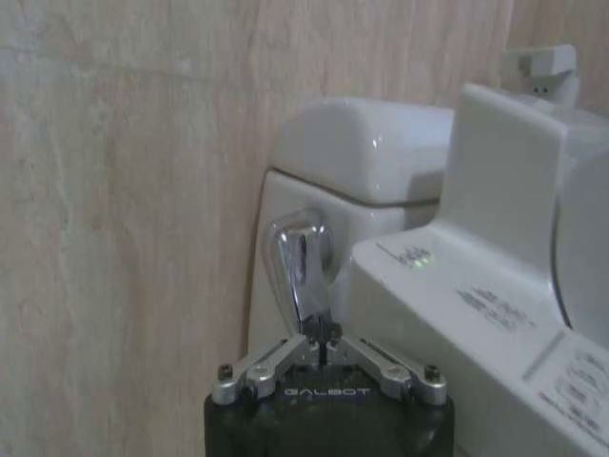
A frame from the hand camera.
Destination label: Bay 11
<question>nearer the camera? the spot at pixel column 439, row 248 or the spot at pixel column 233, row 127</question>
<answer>It's the spot at pixel column 439, row 248.</answer>
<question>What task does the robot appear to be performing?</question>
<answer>The robot appears to be operating the flush lever of a toilet.</answer>
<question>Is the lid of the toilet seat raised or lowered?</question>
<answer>Raised</answer>
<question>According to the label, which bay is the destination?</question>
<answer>Bay 11</answer>
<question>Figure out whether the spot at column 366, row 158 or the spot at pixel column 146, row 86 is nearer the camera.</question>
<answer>The spot at column 366, row 158 sits closer.</answer>
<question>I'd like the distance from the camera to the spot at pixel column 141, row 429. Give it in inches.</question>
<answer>Roughly 12.2 in.</answer>
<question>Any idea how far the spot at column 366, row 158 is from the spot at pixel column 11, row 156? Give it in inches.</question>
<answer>It comes to 10.4 in.</answer>
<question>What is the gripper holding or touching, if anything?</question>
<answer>A shiny chrome lever</answer>
